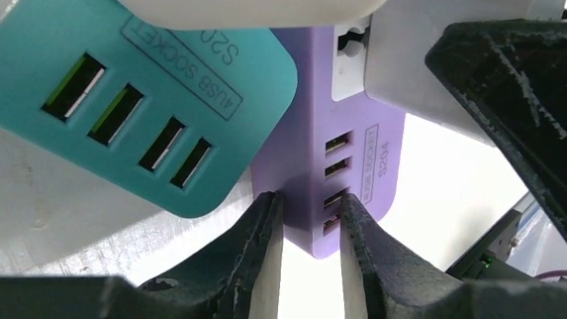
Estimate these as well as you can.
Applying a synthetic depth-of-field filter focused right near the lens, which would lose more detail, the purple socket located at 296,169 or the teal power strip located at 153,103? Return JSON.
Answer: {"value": "the purple socket"}
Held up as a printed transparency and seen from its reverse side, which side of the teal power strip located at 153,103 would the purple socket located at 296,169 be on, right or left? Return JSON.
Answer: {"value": "left"}
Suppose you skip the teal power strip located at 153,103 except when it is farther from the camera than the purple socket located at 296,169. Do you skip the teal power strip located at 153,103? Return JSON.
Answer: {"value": "yes"}
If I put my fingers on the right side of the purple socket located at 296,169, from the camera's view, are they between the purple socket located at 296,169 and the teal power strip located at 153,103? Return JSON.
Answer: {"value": "no"}
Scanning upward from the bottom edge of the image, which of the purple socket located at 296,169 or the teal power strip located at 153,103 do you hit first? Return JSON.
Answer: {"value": "the purple socket"}
